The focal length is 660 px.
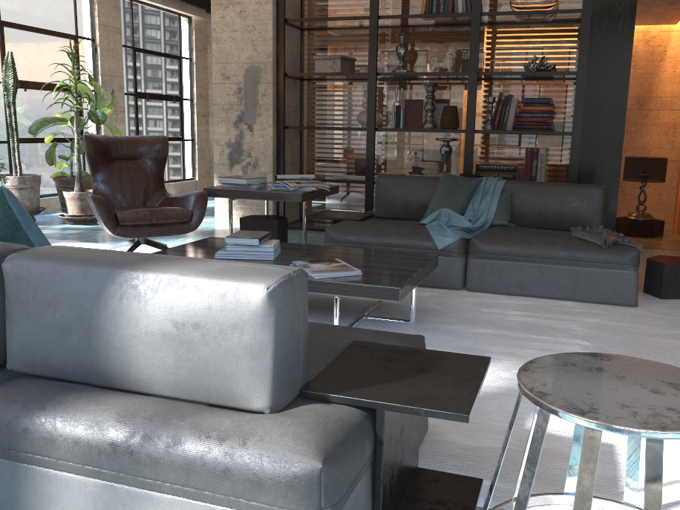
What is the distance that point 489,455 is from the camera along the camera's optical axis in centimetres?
209

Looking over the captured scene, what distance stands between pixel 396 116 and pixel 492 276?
305cm

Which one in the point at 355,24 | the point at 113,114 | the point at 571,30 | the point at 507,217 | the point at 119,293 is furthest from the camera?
the point at 113,114

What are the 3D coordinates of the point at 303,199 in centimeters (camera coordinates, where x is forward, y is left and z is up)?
(473, 26, 40)

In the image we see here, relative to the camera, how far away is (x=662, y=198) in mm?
10631

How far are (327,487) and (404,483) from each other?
56cm

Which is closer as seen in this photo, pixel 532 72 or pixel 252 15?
pixel 532 72

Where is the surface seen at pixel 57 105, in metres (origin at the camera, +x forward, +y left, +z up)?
(7.87, 3.34, 1.77)

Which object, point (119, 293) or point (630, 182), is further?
point (630, 182)

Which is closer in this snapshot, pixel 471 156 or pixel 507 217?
pixel 507 217

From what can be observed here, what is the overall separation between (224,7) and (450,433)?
5448mm

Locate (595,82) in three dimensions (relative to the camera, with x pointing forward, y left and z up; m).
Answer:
(5.58, -2.18, 1.47)

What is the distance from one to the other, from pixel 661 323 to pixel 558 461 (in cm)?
190

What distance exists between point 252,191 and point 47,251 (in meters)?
3.13

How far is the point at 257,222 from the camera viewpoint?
16.0 ft

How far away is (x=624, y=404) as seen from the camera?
1325 mm

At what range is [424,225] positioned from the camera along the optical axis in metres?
4.49

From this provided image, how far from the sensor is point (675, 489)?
1902 millimetres

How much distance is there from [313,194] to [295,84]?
250 cm

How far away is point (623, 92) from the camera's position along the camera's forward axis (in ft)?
18.1

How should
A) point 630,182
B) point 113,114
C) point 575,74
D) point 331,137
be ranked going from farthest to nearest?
1. point 630,182
2. point 113,114
3. point 331,137
4. point 575,74

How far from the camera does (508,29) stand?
6314 millimetres

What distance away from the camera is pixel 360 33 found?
22.3 feet
